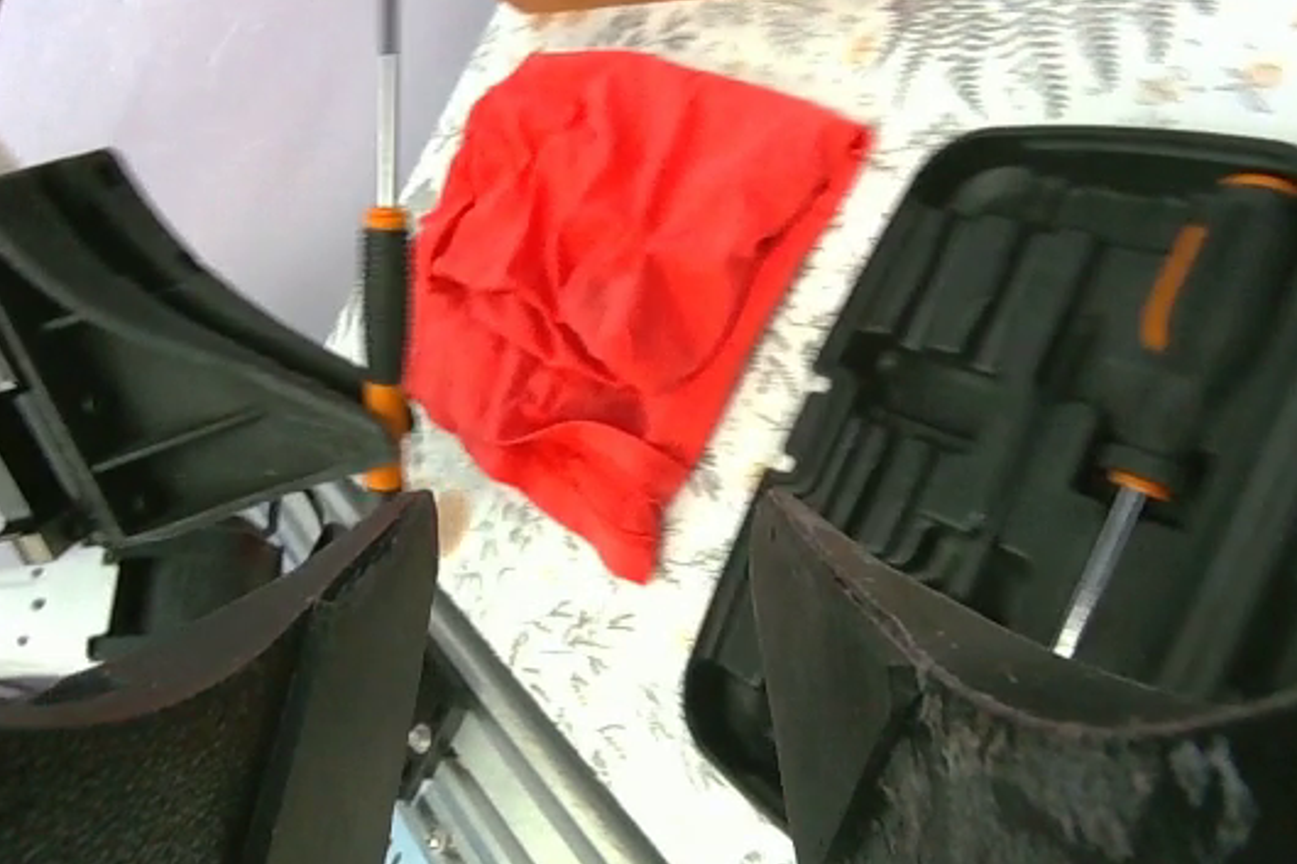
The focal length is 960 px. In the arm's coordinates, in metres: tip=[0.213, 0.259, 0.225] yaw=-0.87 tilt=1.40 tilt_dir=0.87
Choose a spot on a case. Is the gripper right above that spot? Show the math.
Case: pixel (955, 444)
Going straight down, the gripper lands at: (1108, 684)
Error right in the picture ≈ -0.025 m
Error up in the picture ≈ 0.081 m
Picture right, in the arm's axes = (cos(yaw), sin(yaw)) = (cos(-0.87), sin(-0.87)) = (0.645, -0.764)
Picture up, in the arm's axes = (-sin(yaw), cos(yaw)) = (0.764, 0.645)
Move = error right × picture right + error up × picture up = -0.025 × (0.645, -0.764) + 0.081 × (0.764, 0.645) = (0.046, 0.071) m
Target = tip + move = (0.213, 0.259) + (0.046, 0.071) = (0.259, 0.330) m
Length of the move = √(0.046² + 0.071²) = 0.085 m
Lined up (within 0.02 m)? 0.085 ≥ 0.02, so no
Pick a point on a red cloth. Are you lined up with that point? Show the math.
Red cloth: pixel (622, 226)
Going straight down, the gripper lands at: (1108, 684)
Error right in the picture ≈ -0.170 m
Error up in the picture ≈ 0.243 m
Picture right, in the arm's axes = (cos(yaw), sin(yaw)) = (cos(-0.87), sin(-0.87)) = (0.645, -0.764)
Picture up, in the arm's axes = (-sin(yaw), cos(yaw)) = (0.764, 0.645)
Move = error right × picture right + error up × picture up = -0.170 × (0.645, -0.764) + 0.243 × (0.764, 0.645) = (0.076, 0.287) m
Target = tip + move = (0.213, 0.259) + (0.076, 0.287) = (0.289, 0.546) m
Length of the move = √(0.076² + 0.287²) = 0.297 m
Lined up (within 0.02 m)? 0.297 ≥ 0.02, so no
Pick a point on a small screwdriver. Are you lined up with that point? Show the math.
Small screwdriver: pixel (1232, 260)
Going straight down, the gripper lands at: (1108, 684)
Error right in the picture ≈ 0.070 m
Error up in the picture ≈ 0.105 m
Picture right, in the arm's axes = (cos(yaw), sin(yaw)) = (cos(-0.87), sin(-0.87)) = (0.645, -0.764)
Picture up, in the arm's axes = (-sin(yaw), cos(yaw)) = (0.764, 0.645)
Move = error right × picture right + error up × picture up = 0.070 × (0.645, -0.764) + 0.105 × (0.764, 0.645) = (0.125, 0.014) m
Target = tip + move = (0.213, 0.259) + (0.125, 0.014) = (0.338, 0.273) m
Length of the move = √(0.125² + 0.014²) = 0.126 m
Lined up (within 0.02 m)? 0.126 ≥ 0.02, so no
